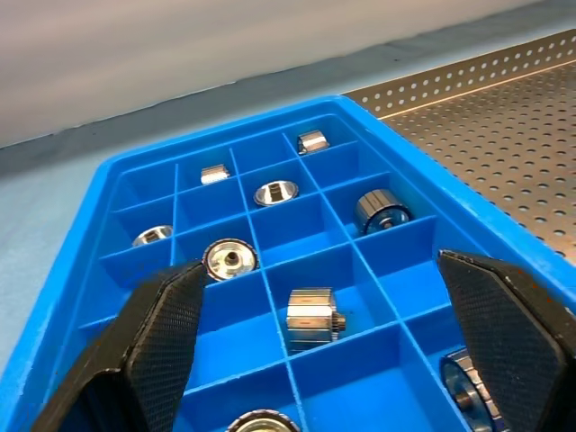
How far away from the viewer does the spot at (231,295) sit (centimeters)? 19.9 centimeters
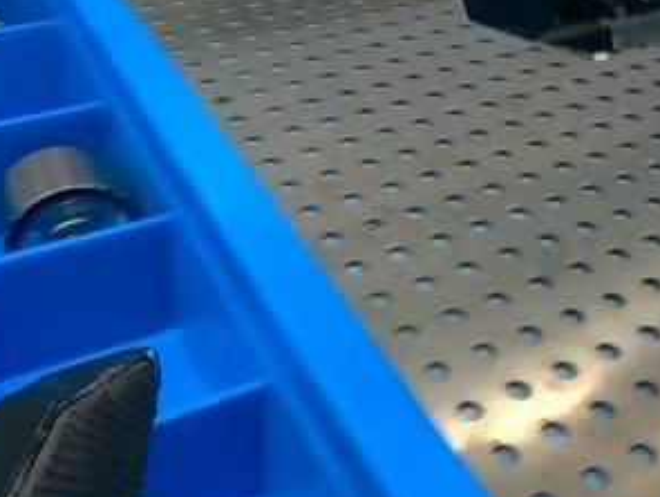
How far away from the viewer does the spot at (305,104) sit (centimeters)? 34.7 centimeters
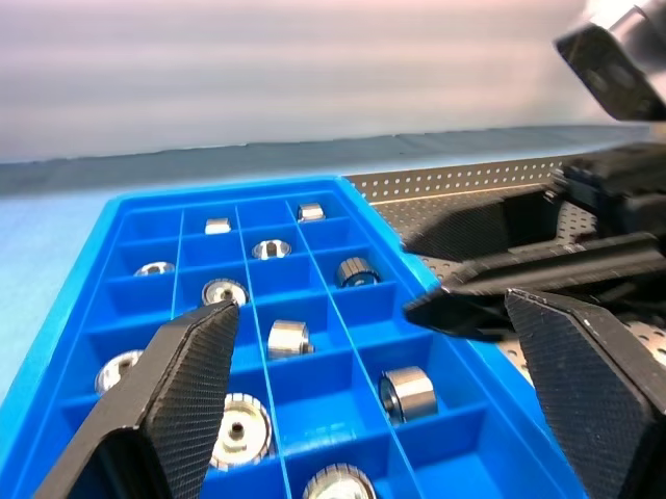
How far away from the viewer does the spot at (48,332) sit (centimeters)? 22.2 centimeters
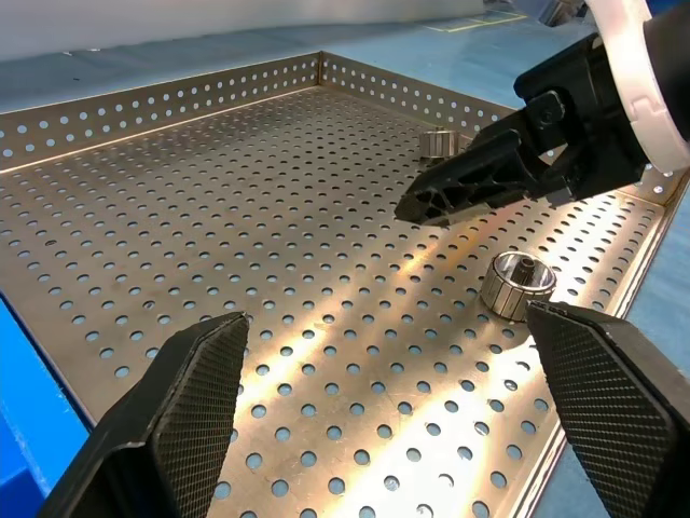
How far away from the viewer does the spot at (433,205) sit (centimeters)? 23.0 centimeters
